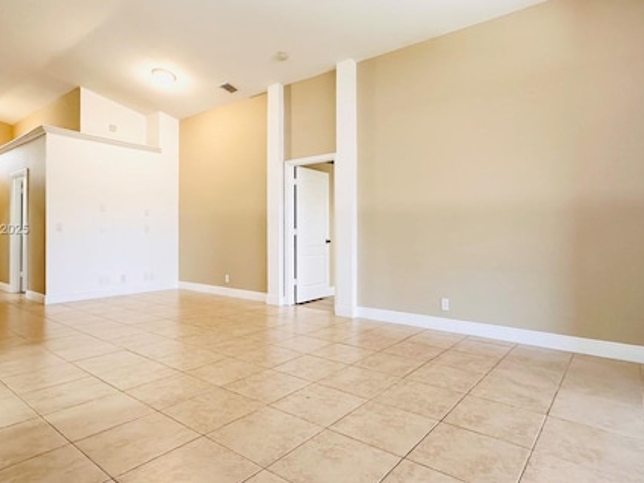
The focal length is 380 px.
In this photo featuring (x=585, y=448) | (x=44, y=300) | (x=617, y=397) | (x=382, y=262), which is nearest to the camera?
(x=585, y=448)

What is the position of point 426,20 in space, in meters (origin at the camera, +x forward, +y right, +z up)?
(3.94, 1.11, 2.34)

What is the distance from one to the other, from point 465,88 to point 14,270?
789 cm

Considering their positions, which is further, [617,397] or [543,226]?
[543,226]

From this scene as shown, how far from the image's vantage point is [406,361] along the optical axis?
325 cm

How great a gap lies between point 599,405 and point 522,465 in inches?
40.5

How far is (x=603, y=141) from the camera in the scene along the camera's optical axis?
3.29m

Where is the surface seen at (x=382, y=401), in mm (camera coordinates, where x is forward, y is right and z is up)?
(2460, 388, -1021)

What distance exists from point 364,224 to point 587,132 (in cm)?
245

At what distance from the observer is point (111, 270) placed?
6561mm

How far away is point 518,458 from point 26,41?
688 centimetres

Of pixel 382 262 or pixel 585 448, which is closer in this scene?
pixel 585 448

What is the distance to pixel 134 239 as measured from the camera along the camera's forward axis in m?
6.85

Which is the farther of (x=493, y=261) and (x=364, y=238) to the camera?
(x=364, y=238)

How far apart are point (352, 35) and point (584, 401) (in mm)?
4092

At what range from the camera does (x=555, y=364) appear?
125 inches

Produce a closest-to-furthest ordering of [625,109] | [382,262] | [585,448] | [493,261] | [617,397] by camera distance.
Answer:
[585,448] → [617,397] → [625,109] → [493,261] → [382,262]

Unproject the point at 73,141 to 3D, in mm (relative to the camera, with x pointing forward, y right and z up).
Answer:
(5993, -3967, 1608)

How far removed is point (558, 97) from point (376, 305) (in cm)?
289

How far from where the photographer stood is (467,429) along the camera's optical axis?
84.0 inches

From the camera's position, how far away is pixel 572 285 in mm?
3474

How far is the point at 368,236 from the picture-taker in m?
4.79

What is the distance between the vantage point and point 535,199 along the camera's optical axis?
11.9ft
